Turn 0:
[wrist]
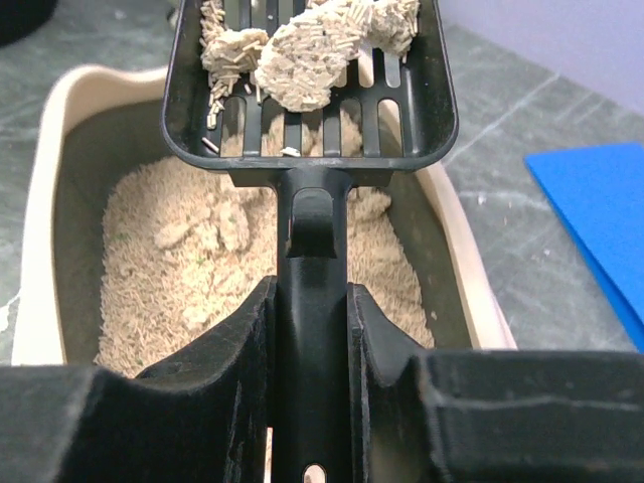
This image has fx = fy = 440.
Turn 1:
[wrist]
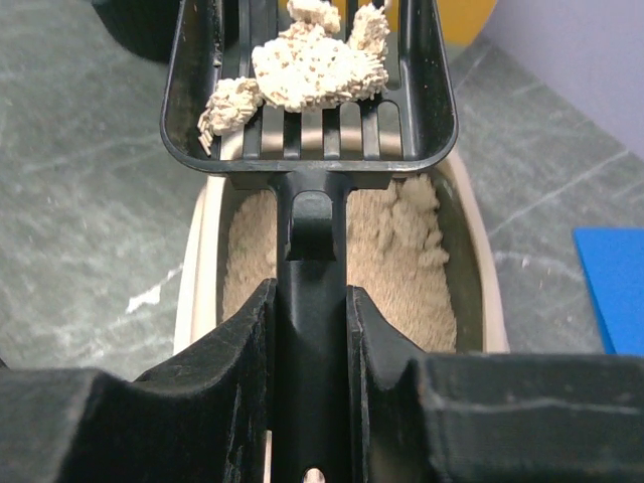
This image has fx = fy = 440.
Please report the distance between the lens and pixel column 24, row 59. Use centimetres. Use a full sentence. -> The distance between the lens and pixel column 24, row 59 is 52.5 cm.
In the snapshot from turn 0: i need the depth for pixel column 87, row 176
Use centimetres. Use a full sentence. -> The estimated depth of pixel column 87, row 176 from the camera is 31.7 cm.
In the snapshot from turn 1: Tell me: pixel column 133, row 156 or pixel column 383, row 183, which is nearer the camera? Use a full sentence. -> Between pixel column 133, row 156 and pixel column 383, row 183, the one that comes first in depth is pixel column 383, row 183.
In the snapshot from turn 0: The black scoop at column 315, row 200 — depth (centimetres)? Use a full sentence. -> In camera coordinates, the black scoop at column 315, row 200 has a depth of 12.3 cm.
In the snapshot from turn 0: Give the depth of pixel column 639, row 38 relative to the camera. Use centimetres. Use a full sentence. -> The estimated depth of pixel column 639, row 38 from the camera is 47.3 cm.
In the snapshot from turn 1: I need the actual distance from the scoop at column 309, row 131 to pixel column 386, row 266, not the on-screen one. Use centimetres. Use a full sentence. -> The estimated distance from pixel column 386, row 266 to the scoop at column 309, row 131 is 30.7 cm.
